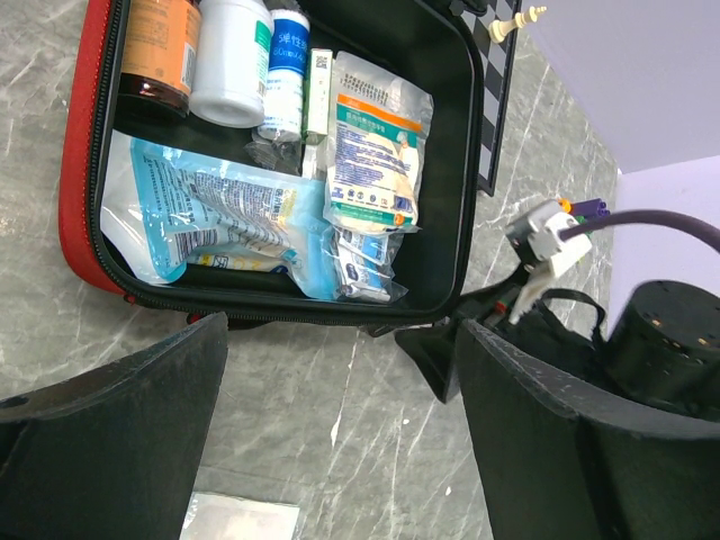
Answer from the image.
- Is the distance from the camera to the spot at pixel (x=719, y=307) smaller than the distance from the camera to the spot at pixel (x=520, y=348)? Write 1 for yes and 0 for no.
- 1
- Checking: how far is the spot at pixel (x=25, y=55) from my camera right now (centimeters)? No need to be exact. Reply in plain English.
- Close to 24 centimeters.
- The spot at pixel (x=71, y=312) and the spot at pixel (x=167, y=401): which is further from the camera? Reply in plain English.
- The more distant is the spot at pixel (x=71, y=312).
- Need depth of the spot at pixel (x=344, y=145) from the camera. Answer in centimeters. No need to be exact. Reply in plain English.
- Somewhere near 32 centimeters.
- I need the actual distance from the spot at pixel (x=520, y=348) to the spot at pixel (x=25, y=55), not the on-screen one. Answer in centimeters. No need to be exact. Reply in plain English.
- I get 34 centimeters.
- Give the depth of the spot at pixel (x=495, y=275) relative to the camera. Answer in centimeters. No need to be exact. Reply in plain English.
- I'd estimate 55 centimeters.
